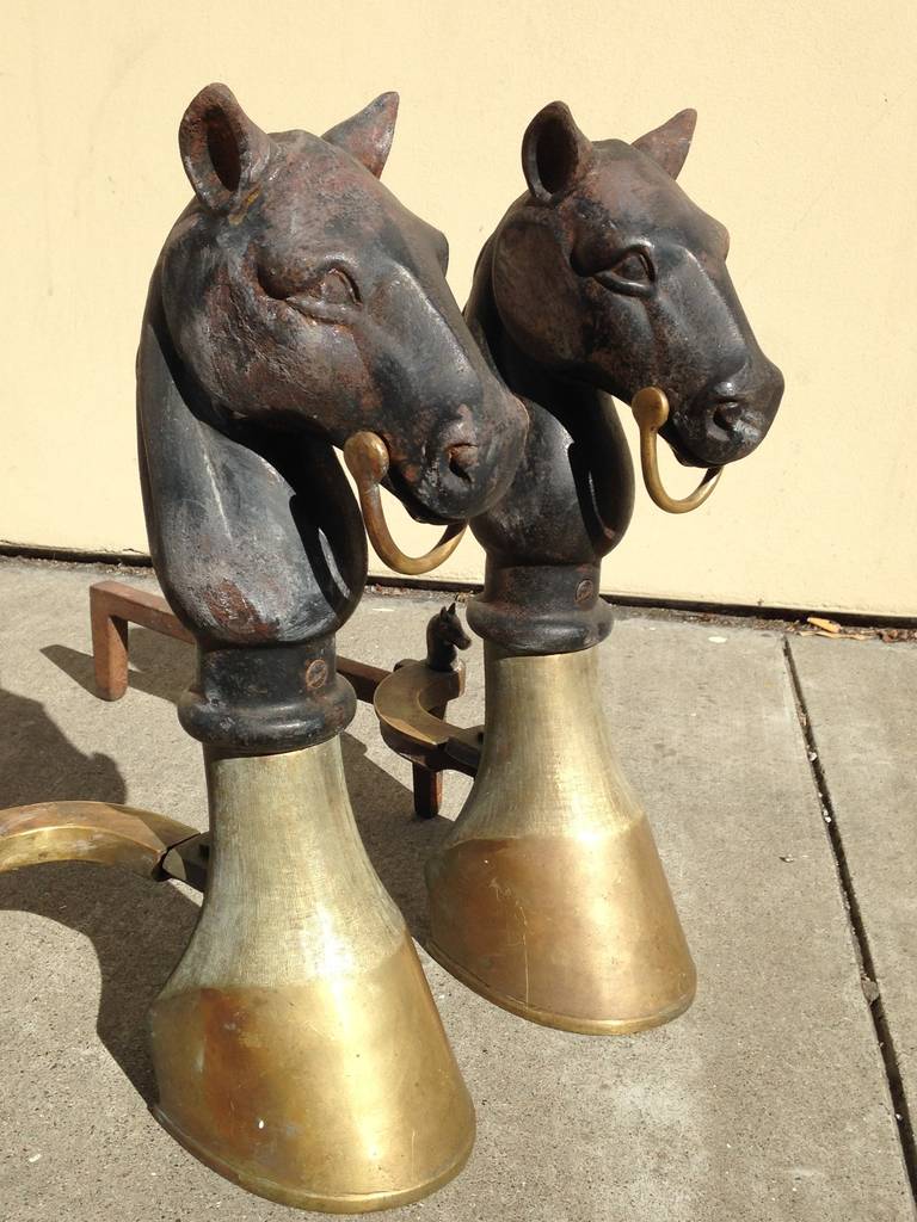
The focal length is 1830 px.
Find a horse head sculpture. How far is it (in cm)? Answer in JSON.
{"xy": [266, 616], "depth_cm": 76.9}
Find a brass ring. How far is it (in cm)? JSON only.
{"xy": [376, 528], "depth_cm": 73.9}
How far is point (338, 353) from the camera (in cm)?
73.2
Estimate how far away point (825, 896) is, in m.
1.086
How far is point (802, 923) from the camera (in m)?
1.055
